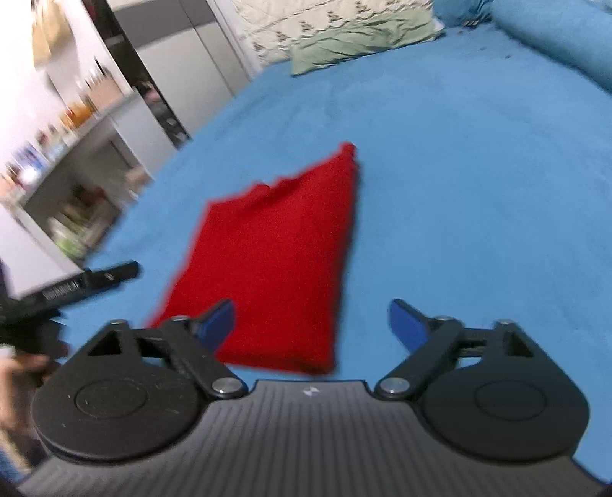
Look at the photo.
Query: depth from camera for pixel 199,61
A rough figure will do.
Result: 120 cm.
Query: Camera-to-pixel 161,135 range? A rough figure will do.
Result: 94 cm.
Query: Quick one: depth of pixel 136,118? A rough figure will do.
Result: 82 cm.
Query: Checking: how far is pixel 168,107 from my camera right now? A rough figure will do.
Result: 102 cm.
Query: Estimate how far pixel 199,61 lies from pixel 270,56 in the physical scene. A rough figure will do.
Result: 40 cm.
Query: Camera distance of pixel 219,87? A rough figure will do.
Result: 138 cm.
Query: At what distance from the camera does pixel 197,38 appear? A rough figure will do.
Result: 117 cm.
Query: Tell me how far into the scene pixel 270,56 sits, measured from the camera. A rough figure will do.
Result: 133 cm.
